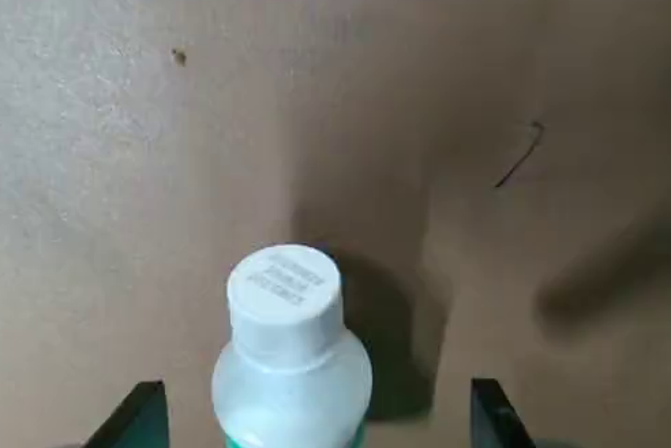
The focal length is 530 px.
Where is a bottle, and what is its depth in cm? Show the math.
Location: (289, 404)
Opposite edges: (212, 385), (371, 385)
Size in the image = 371 - 212 = 159 px
Actual size ≈ 4.4 cm
Depth = focal length · actual size / size in the image = 530 · 4.4 / 159 = 14.7 cm
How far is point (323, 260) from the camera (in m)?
0.14
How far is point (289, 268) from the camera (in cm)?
13.6
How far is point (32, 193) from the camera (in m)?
0.15
